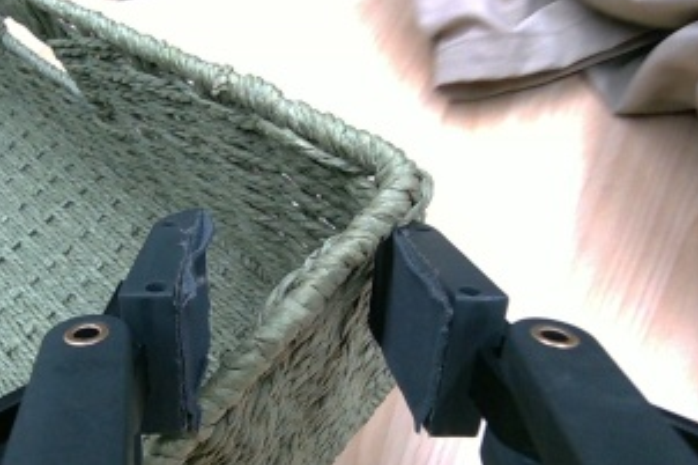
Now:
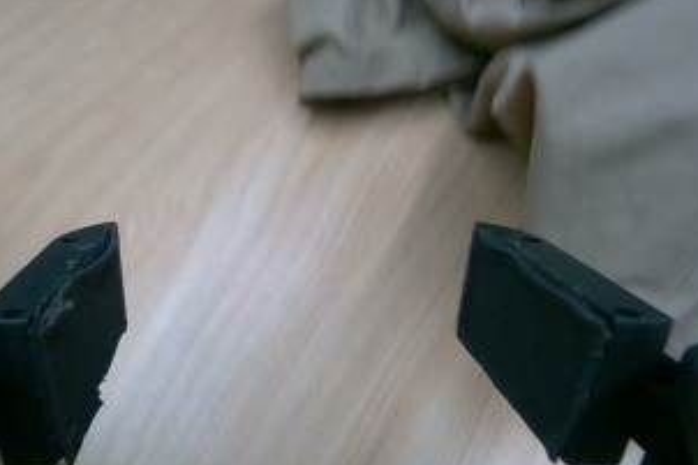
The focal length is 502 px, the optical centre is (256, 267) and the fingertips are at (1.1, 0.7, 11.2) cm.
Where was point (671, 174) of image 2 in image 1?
out of view
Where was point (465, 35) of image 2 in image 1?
[620, 9]
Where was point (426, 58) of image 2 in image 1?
[569, 38]
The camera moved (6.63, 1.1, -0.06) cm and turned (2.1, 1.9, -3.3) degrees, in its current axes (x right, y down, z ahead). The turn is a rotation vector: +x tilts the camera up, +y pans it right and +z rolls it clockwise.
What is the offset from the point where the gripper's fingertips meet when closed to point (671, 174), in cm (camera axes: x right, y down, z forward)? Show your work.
In image 1: out of view, so can't triangulate
Depth ≈ 17.6 cm
Right of the camera ≈ 14.7 cm
Down from the camera ≈ -3.3 cm
Offset = (right, down, depth) − fingertips = (14.7, -3.3, 17.6) − (1.1, 0.7, 11.2) = (13.6, -4.0, 6.4) cm
Would the fingertips close on that exact spot? no
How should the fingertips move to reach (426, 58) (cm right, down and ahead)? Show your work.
In image 1: (569, 38)
Lens distortion: small
With the camera's turn undone = (569, 38) rotated by (-2.1, -1.9, 3.3) degrees = (554, 81)
Parallax in x = 554 − 426 = 128 px
Pixels from centre = 554 − 256 = 298 px
Depth = (focal length × move right − pixels from centre × move ahead) / parallax = (502 × 6.63 − 298 × (-0.06)) / 128 = (3328.26 − (-17.88)) / 128 = 3346.14 / 128 = 26.1 cm
Right of the camera = (x − centre x) × depth / focal length = (426 − 256) × 26.1 / 502 = 8.8 cm
Down from the camera = (y − centre y) × depth / focal length = (58 − 267) × 26.1 / 502 = -10.9 cm
Offset = (right, down, depth) − fingertips = (8.8, -10.9, 26.1) − (1.1, 0.7, 11.2) = (7.7, -11.6, 14.9) cm
Would the fingertips close on that exact spot? no
